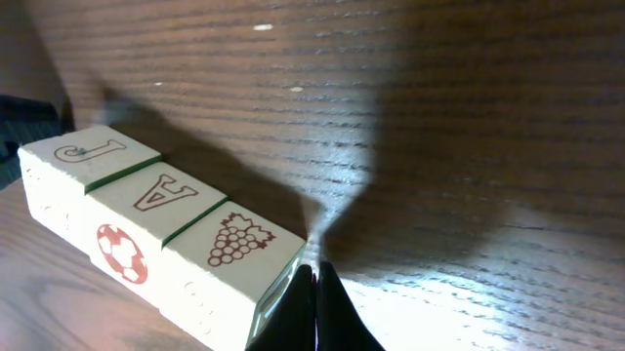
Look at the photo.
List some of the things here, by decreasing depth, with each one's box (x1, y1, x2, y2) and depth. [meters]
white toy block: [18, 126, 161, 252], 0.095 m
white toy block: [81, 163, 226, 306], 0.089 m
white toy block: [160, 202, 305, 351], 0.084 m

